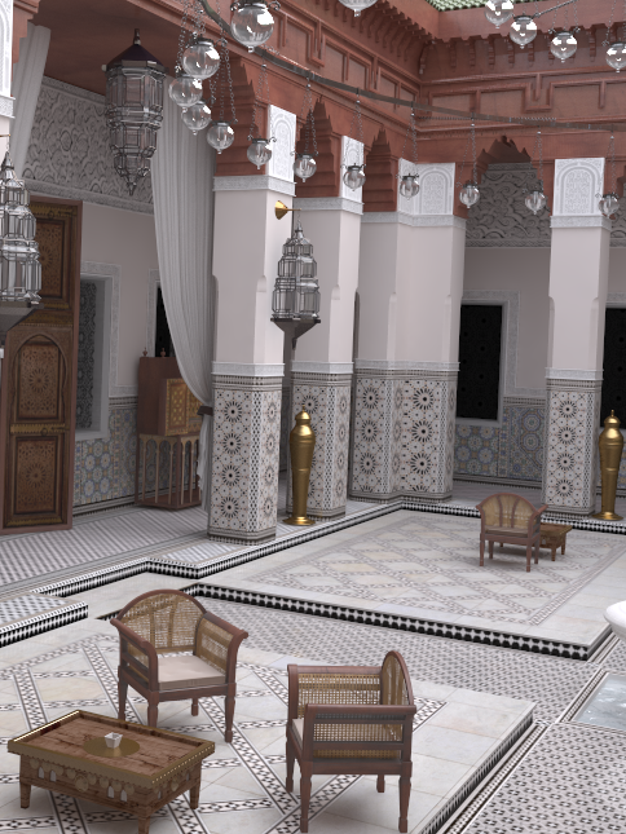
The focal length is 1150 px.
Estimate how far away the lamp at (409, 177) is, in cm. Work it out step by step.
Endpoints: (410, 108), (409, 200)
Real size: about 34.3 cm
Apparent size = sqrt((410 - 409)^2 + (200 - 108)^2) = 92 px
Depth = focal length * real size / apparent size = 1150 * 34.3 / 92 = 428.8 cm
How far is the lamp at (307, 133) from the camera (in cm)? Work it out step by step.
Endpoints: (309, 81), (304, 181)
Real size: about 33.7 cm
Apparent size = sqrt((309 - 304)^2 + (181 - 81)^2) = 100 px
Depth = focal length * real size / apparent size = 1150 * 33.7 / 100 = 387.6 cm
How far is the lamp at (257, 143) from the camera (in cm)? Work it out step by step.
Endpoints: (264, 58), (250, 163)
Real size: about 33.1 cm
Apparent size = sqrt((264 - 250)^2 + (163 - 58)^2) = 106 px
Depth = focal length * real size / apparent size = 1150 * 33.1 / 106 = 359.1 cm
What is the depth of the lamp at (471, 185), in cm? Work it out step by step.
Endpoints: (471, 114), (477, 202)
Real size: about 34.5 cm
Apparent size = sqrt((477 - 471)^2 + (202 - 114)^2) = 88 px
Depth = focal length * real size / apparent size = 1150 * 34.5 / 88 = 450.9 cm
